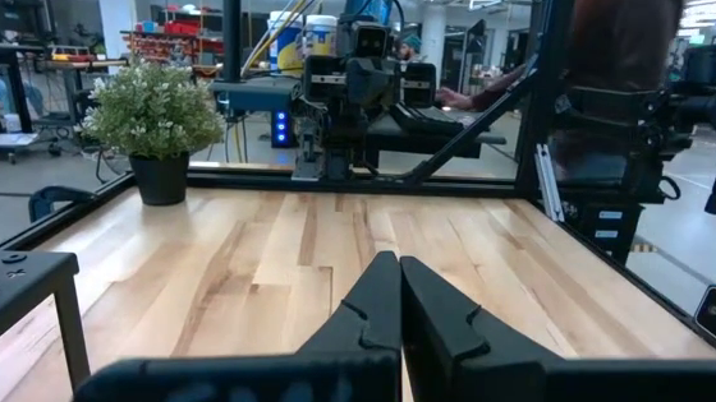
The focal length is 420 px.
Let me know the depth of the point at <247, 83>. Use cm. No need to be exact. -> ~108cm.
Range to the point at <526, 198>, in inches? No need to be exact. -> ~31in.
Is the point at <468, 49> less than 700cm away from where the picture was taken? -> Yes.
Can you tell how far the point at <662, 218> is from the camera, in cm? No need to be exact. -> ~260cm.
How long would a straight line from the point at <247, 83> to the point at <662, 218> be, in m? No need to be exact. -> ~2.75m.
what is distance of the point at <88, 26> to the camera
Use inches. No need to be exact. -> ~164in.
